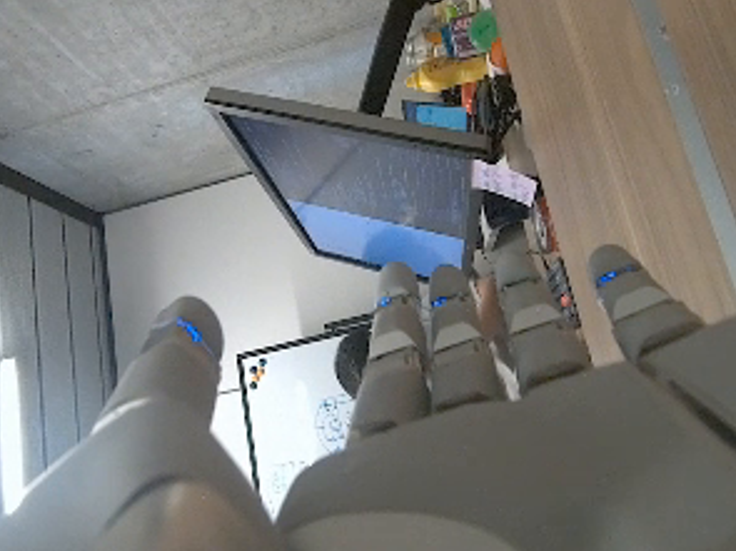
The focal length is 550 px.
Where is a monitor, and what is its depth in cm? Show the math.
Pixel: (363, 175)
Edge pixels: (250, 169), (478, 211)
Apparent span = √((478 − 250)² + (211 − 169)²) = 232 px
Physical span ≈ 36.1 cm
Distance from the camera = focal length × physical span ÷ apparent span = 550 × 36.1 ÷ 232 = 85.6 cm
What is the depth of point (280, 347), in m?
2.08
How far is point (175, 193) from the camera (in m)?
2.60
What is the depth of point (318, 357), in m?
2.05
